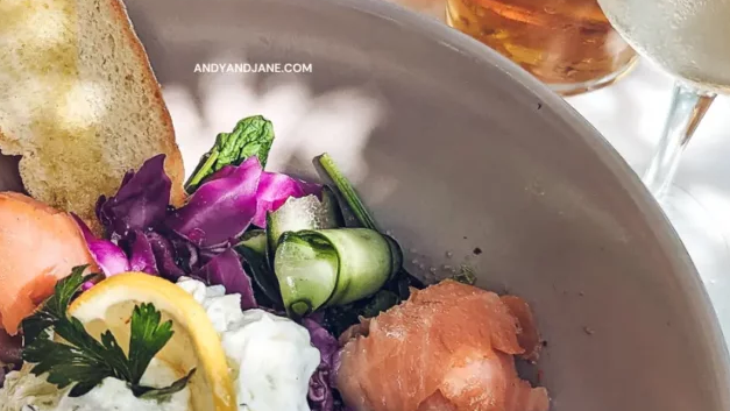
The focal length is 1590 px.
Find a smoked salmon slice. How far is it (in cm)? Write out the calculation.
Pixel: (444, 370)
Endpoints: (337, 377), (537, 352)
Apparent span = √((537 - 337)² + (377 - 352)²) = 202 px
True span ≈ 5.1 cm
Depth = focal length × true span / apparent span = 1590 × 5.1 / 202 = 40.1 cm
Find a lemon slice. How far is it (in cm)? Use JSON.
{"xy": [181, 359], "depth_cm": 38.2}
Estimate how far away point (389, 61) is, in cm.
41.8
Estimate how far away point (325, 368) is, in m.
0.415
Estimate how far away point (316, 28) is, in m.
0.421
